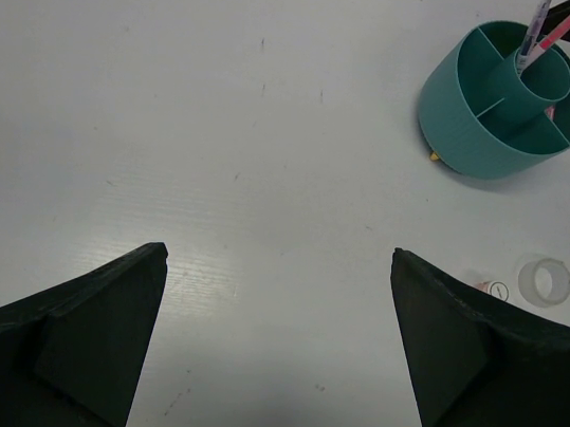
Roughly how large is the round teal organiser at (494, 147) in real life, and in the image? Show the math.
Real size ≈ 14.5 cm
Edge pixels: (449, 52), (552, 155)
Apparent size = √((552 − 449)² + (155 − 52)²) = 146 px
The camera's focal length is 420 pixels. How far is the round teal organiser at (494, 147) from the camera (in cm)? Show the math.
Distance from the camera = focal length × real size / apparent size = 420 × 14.5 / 146 = 41.7 cm
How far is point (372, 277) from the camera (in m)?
0.412
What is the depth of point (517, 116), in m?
0.399
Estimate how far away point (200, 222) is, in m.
0.389
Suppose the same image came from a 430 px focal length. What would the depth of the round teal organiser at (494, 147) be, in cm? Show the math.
Distance from the camera = focal length × real size / apparent size = 430 × 14.5 / 146 = 42.7 cm
